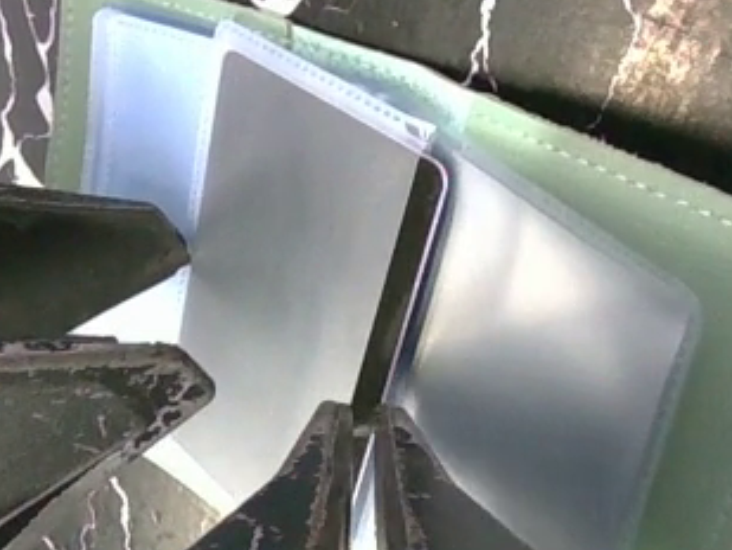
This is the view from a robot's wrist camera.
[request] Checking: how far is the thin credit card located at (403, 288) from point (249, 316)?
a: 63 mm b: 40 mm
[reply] b
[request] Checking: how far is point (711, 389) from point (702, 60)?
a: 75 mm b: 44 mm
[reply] b
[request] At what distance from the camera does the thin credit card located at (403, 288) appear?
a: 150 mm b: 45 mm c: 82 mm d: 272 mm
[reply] a
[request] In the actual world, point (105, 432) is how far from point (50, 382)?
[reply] 13 mm
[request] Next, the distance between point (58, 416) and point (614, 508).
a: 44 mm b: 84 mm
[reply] b
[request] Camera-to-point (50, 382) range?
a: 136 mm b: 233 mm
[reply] a
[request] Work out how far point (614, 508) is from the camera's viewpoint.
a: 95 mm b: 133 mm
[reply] b
